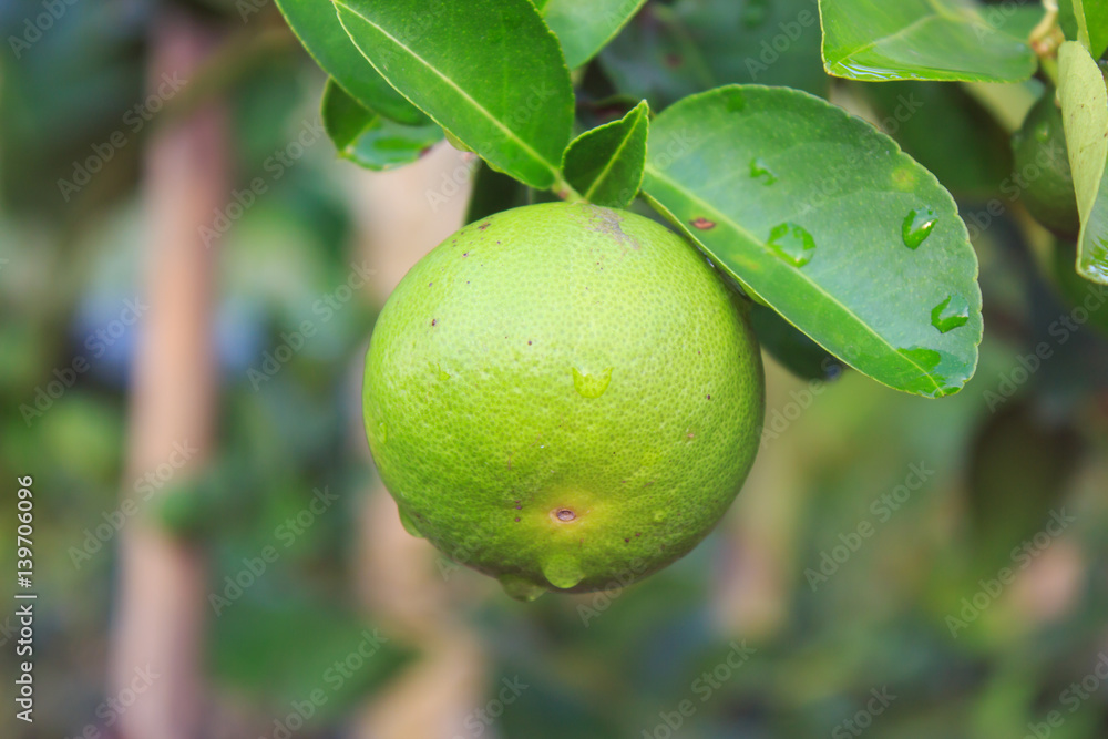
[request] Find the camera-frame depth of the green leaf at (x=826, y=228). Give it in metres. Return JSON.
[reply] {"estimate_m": 0.174}
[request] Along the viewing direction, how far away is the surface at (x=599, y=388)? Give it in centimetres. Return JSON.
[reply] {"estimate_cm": 16.1}
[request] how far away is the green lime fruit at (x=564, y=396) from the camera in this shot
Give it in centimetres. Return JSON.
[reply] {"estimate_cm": 16.0}
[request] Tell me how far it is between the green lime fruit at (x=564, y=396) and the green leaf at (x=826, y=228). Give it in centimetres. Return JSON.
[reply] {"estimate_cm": 4.1}
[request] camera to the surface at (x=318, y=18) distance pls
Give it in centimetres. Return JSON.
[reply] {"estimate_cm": 18.0}
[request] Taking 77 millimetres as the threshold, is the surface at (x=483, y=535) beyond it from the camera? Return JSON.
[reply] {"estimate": true}
